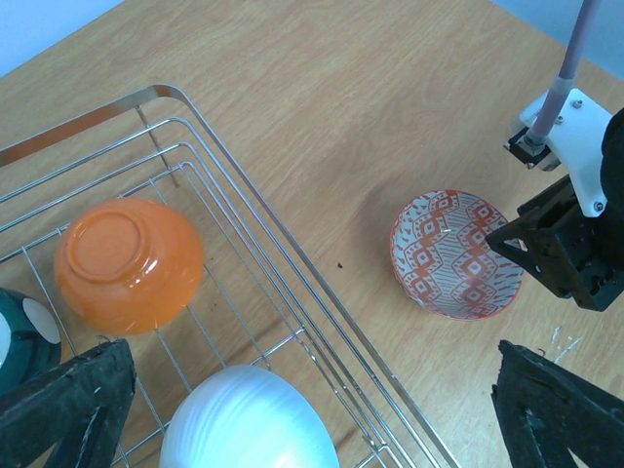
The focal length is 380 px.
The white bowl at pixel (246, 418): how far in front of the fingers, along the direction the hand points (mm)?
For the fingertips to be even with the white bowl at pixel (246, 418), the arm must advance 69 mm.
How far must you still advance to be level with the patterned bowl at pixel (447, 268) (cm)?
To be level with the patterned bowl at pixel (447, 268), the gripper must still advance 24.4 cm.
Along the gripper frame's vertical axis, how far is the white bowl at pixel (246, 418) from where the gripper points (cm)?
The up/down offset of the white bowl at pixel (246, 418) from the tool axis, in the end effector's frame, is 10.9 cm down.
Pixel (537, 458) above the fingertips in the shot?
No.
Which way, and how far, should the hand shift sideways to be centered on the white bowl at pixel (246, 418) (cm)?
The TCP must translate sideways to align with the white bowl at pixel (246, 418), by 3.6 cm left.
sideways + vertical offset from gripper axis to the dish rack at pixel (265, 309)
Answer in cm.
Aligning the claw with the dish rack at pixel (265, 309) in gripper coordinates takes 4.3 cm left and 14.3 cm down.
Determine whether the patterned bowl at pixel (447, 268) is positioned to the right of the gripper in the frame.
yes
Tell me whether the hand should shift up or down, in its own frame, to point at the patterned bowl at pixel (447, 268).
For pointing at the patterned bowl at pixel (447, 268), the required vertical shift in the gripper frame is down.
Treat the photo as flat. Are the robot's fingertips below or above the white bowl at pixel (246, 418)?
In the photo, the robot's fingertips are above the white bowl at pixel (246, 418).
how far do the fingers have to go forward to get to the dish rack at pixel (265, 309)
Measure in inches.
Projected onto the approach axis, the distance from the fingertips to the dish rack at pixel (265, 309) comes to 8.2 in.
